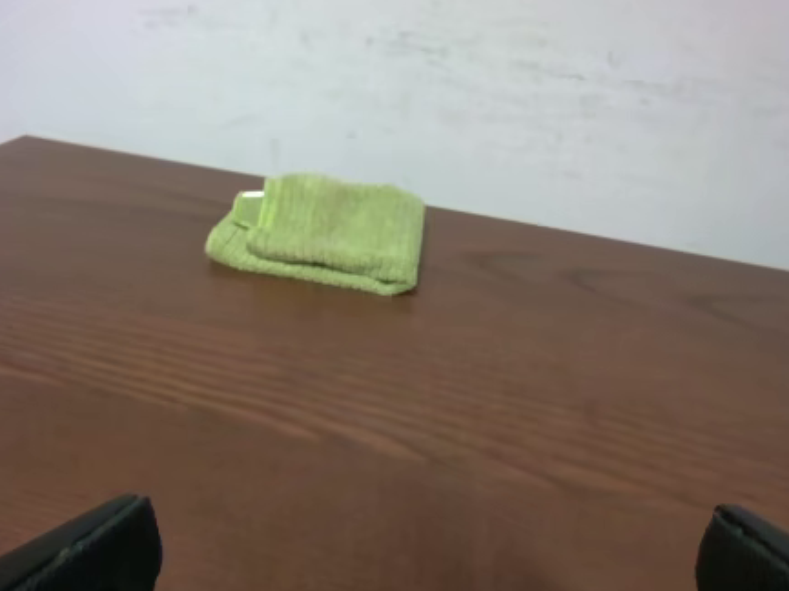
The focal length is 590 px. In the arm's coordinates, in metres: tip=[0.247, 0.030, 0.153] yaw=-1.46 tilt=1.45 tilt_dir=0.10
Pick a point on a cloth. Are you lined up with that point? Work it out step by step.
Cloth: at (330, 230)
Where the gripper would land if lowered straight down: below the picture
Offset right in the picture: about -0.064 m
Offset up in the picture: about 0.381 m
Picture right, in the arm's axes = (cos(yaw), sin(yaw)) = (cos(-1.46), sin(-1.46)) = (0.111, -0.994)
Picture up, in the arm's axes = (-sin(yaw), cos(yaw)) = (0.994, 0.111)
Move = offset right * picture right + offset up * picture up = -0.064 * (0.111, -0.994) + 0.381 * (0.994, 0.111) = (0.372, 0.106) m
Target = tip + move = (0.247, 0.030) + (0.372, 0.106) = (0.619, 0.136) m
Distance to move = sqrt(0.372^2 + 0.106^2) = 0.387 m
Lined up (within 0.02 m)? 0.387 >= 0.02, so no
